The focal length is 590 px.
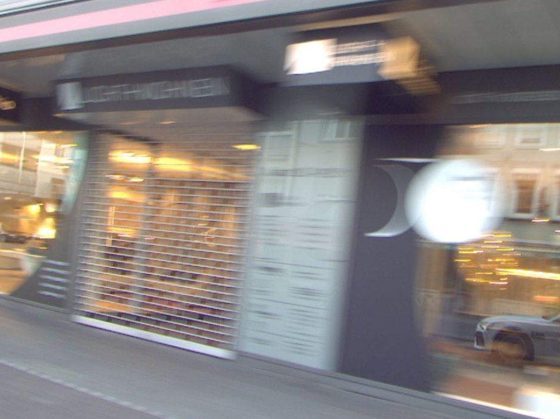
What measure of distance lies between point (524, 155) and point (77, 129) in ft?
22.1

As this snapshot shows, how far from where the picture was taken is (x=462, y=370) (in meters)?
8.51

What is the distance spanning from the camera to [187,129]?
334 inches

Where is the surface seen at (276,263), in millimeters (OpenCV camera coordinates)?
(-34, 638, 7280)

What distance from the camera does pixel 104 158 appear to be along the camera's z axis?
10395 mm

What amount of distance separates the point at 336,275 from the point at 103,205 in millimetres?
5150

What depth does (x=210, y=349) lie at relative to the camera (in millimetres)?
7706

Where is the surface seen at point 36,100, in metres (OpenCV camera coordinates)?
(-3.99, -1.70, 10.40)

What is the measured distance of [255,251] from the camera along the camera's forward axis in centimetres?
747

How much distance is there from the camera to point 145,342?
27.6ft

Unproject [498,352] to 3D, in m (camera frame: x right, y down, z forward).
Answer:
(4.36, 2.72, 11.30)

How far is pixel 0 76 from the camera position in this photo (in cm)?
926

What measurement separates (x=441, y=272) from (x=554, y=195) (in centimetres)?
261

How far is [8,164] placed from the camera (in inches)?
687

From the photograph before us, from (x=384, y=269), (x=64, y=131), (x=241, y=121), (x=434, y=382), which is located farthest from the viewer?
(x=64, y=131)

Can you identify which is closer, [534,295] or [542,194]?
[542,194]

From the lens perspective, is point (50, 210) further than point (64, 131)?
Yes

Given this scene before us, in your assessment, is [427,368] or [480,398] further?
[480,398]

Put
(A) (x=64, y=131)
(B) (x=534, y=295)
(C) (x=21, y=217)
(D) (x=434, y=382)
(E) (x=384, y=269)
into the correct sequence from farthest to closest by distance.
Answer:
(C) (x=21, y=217) > (B) (x=534, y=295) > (A) (x=64, y=131) > (E) (x=384, y=269) > (D) (x=434, y=382)

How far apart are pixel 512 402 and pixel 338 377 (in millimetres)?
2080

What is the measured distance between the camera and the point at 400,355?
243 inches

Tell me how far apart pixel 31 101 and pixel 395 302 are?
7465 mm

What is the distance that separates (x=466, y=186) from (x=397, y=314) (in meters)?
1.48
